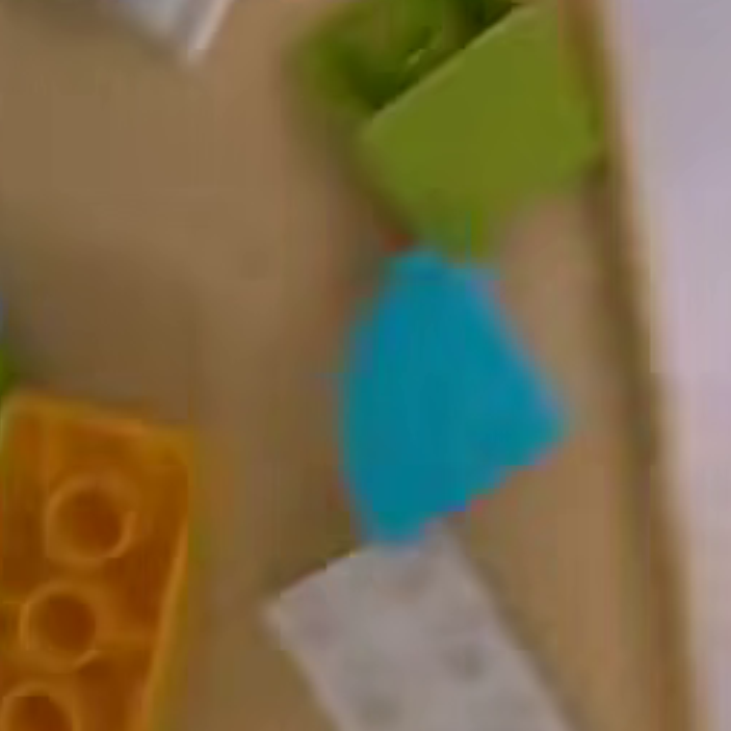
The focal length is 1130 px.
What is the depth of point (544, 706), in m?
0.188
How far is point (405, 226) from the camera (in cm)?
18.9
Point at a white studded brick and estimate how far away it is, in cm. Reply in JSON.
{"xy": [443, 723], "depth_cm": 18.8}
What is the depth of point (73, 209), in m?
0.189
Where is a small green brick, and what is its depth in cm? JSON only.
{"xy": [481, 131], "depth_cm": 16.5}
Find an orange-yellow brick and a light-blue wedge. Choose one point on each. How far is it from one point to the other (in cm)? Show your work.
Orange-yellow brick: at (65, 619), depth ~ 16.8 cm
Light-blue wedge: at (443, 391), depth ~ 16.2 cm
Offset across the image ~ 6.6 cm
Depth offset = 16.8 - 16.2 = 0.6 cm
Straight-line distance = sqrt(offset across the image**2 + depth offset**2) = sqrt(6.6**2 + 0.6**2) = 6.6 cm
